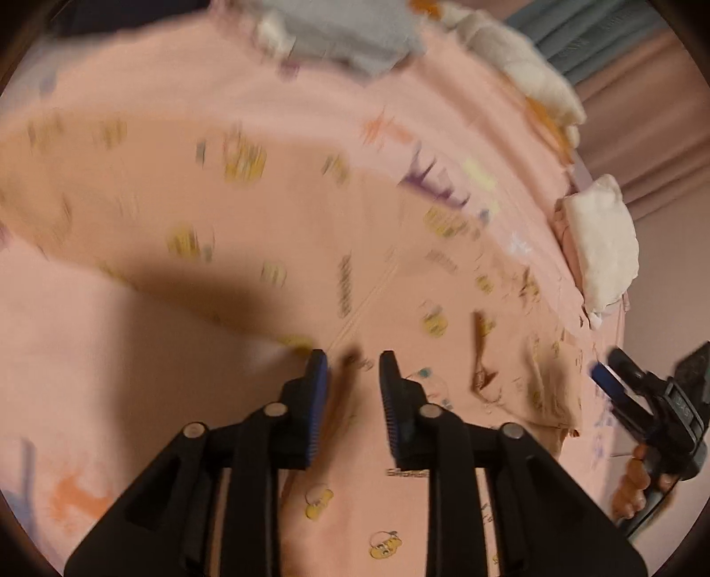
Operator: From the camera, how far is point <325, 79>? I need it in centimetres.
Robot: 20.7 cm.
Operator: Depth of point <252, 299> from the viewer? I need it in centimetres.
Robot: The depth is 12.6 cm.
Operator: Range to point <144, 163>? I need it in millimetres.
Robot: Roughly 108 mm.
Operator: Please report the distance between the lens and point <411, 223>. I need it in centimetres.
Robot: Close to 20.1 cm.
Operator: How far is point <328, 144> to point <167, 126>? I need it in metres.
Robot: Around 0.118 m.
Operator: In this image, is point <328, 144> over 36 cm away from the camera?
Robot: nope
